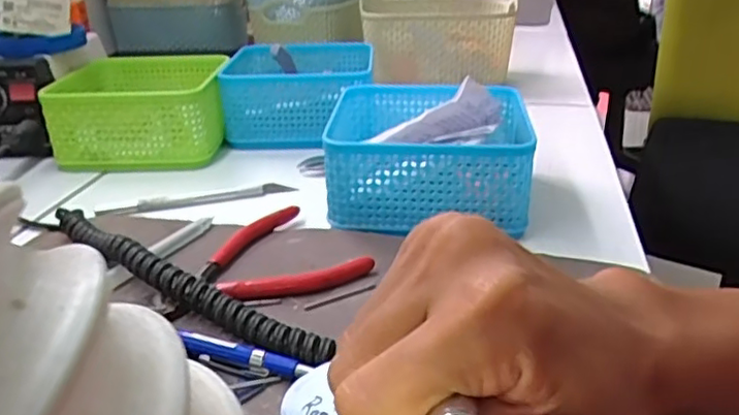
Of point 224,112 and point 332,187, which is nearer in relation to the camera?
point 332,187

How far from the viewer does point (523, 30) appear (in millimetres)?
1038

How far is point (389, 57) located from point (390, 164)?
1.116 feet

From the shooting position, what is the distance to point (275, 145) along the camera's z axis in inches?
21.98

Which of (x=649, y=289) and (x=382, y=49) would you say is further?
(x=382, y=49)

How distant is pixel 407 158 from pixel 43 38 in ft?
1.138

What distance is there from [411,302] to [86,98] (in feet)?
1.313

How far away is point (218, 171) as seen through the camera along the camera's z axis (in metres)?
0.544

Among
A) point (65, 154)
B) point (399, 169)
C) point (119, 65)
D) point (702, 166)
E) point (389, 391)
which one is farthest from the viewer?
point (702, 166)

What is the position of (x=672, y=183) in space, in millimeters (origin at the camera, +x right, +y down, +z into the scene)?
(618, -50, 1350)

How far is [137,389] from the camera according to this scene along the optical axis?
0.203ft

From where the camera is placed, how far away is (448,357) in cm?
16.1

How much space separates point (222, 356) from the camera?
0.992ft

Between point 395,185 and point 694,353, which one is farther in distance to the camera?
point 395,185

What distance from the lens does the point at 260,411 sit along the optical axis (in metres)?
0.279

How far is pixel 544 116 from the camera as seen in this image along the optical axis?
67.7 centimetres

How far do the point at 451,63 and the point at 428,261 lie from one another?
548 millimetres

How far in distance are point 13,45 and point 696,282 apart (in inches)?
41.86

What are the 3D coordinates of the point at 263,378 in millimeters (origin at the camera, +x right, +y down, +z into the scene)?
(-47, 75, 292)

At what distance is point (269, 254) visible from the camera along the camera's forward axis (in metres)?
0.399

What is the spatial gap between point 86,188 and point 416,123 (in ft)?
0.898

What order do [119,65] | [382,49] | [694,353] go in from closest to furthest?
[694,353] < [119,65] < [382,49]

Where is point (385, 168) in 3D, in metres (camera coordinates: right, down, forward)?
(0.010, -0.023, 0.395)
